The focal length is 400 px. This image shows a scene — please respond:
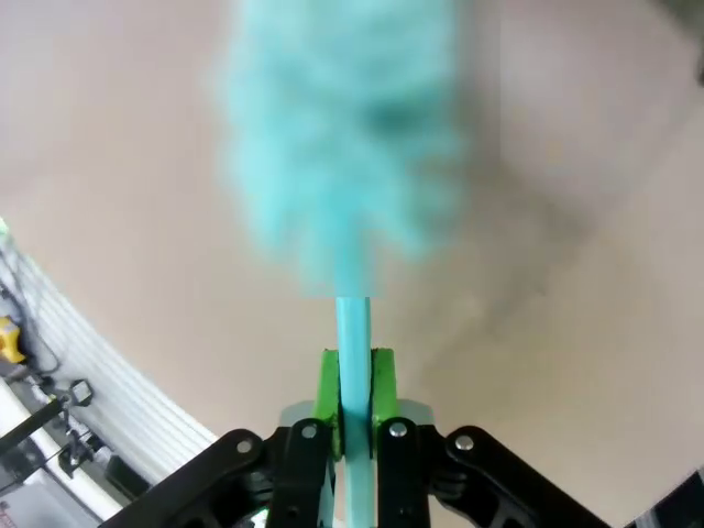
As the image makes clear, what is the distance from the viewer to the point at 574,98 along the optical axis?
16.9 centimetres

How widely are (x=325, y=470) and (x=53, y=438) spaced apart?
84.1 cm

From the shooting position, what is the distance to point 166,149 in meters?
0.244

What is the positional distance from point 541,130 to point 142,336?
0.332m

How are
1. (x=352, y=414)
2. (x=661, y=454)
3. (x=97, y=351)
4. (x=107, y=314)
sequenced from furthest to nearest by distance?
(x=97, y=351) → (x=107, y=314) → (x=661, y=454) → (x=352, y=414)

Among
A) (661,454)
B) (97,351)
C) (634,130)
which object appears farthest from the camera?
(97,351)

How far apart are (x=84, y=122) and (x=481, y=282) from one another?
323 mm

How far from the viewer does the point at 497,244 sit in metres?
0.206

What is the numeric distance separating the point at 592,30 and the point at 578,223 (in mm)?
107

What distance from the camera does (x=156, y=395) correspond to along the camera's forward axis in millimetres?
549

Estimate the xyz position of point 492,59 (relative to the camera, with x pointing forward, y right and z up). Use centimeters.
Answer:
(17.6, 7.2, 10.9)

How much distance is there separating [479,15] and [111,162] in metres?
0.273

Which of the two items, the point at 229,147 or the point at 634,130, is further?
the point at 229,147

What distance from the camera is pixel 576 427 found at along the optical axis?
0.735 feet

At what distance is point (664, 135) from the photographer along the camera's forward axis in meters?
0.158

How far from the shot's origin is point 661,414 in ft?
0.665

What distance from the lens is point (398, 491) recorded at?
7.8cm

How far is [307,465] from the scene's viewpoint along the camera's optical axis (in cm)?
8.6

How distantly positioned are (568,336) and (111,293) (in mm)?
351

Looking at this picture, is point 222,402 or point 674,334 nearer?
point 674,334

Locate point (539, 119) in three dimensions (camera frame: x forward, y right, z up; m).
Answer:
(0.179, 0.096, 0.079)

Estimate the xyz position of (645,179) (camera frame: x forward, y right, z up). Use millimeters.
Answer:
(170, 158, 50)

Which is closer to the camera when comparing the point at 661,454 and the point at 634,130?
the point at 634,130
